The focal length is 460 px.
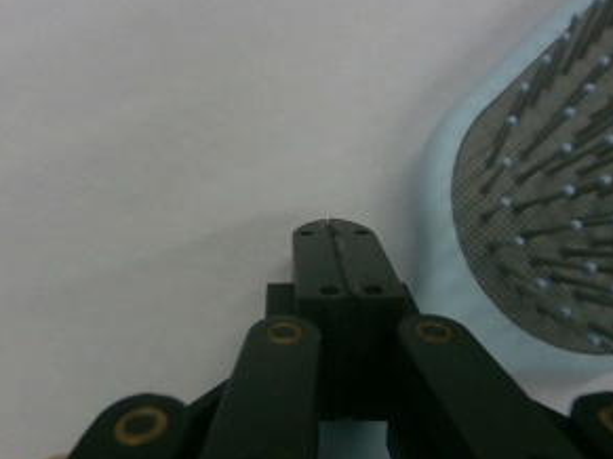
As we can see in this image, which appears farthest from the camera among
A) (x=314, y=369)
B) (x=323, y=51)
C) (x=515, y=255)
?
(x=323, y=51)

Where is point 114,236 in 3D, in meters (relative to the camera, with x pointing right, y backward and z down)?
(-0.048, -0.113, 0.002)

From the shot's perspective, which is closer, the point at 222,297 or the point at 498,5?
the point at 222,297

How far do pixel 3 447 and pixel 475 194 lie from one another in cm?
12.2

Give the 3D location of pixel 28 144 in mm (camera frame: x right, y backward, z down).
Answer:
(-72, -116, -22)

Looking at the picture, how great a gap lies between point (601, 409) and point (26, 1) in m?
0.159

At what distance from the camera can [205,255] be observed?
115 mm

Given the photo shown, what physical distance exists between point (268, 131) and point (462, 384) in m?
0.085

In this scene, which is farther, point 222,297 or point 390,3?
point 390,3

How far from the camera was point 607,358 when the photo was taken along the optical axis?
0.104 m

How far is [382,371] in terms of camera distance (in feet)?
0.269

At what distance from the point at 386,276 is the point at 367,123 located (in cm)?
6.0

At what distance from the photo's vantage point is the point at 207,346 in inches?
4.36

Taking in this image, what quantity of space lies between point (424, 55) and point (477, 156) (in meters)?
0.038

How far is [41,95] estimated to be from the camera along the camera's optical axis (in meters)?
0.119

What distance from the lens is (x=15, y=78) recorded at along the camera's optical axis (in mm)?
119

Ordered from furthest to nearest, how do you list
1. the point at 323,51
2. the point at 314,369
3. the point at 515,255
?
the point at 323,51
the point at 515,255
the point at 314,369

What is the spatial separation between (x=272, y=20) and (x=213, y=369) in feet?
0.321

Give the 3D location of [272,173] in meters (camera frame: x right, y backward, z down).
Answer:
(-0.009, -0.122, -0.015)

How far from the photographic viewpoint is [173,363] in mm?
109

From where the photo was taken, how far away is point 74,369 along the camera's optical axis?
10.6 cm

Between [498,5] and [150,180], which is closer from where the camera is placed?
[150,180]

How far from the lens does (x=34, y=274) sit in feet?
0.358
